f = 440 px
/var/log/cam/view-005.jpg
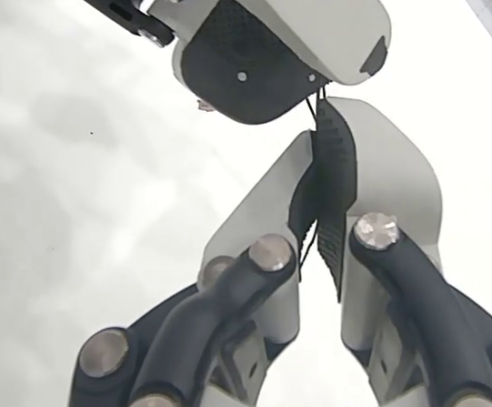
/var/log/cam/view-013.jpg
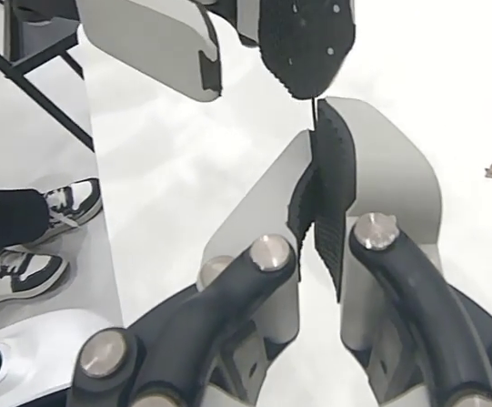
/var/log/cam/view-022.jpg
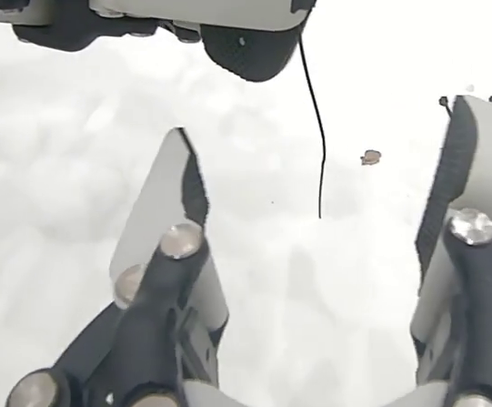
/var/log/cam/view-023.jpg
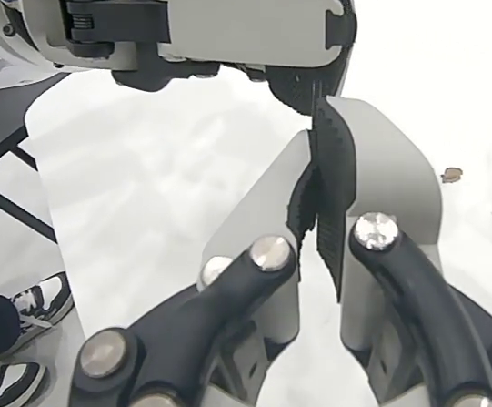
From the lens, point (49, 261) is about 117.8 centimetres away.
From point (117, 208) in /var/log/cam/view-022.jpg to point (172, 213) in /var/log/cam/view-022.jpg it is 21.3 centimetres.
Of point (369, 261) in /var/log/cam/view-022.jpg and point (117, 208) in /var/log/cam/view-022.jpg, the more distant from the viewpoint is point (117, 208) in /var/log/cam/view-022.jpg.
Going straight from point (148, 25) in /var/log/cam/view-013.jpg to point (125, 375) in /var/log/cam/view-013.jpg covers 7.2 centimetres.
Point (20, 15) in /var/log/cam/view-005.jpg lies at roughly 23.8 centimetres from the camera.
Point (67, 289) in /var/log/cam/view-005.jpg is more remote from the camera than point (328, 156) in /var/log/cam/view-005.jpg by 12.5 centimetres.
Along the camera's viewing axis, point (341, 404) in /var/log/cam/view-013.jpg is 22.9 centimetres out.
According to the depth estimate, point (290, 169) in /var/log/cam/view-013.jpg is 9.9 centimetres from the camera.
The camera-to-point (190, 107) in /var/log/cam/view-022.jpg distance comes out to 32.8 centimetres.
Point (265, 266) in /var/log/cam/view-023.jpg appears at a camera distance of 8.0 centimetres.
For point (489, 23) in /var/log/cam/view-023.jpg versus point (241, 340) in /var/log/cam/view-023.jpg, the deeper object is point (489, 23) in /var/log/cam/view-023.jpg.
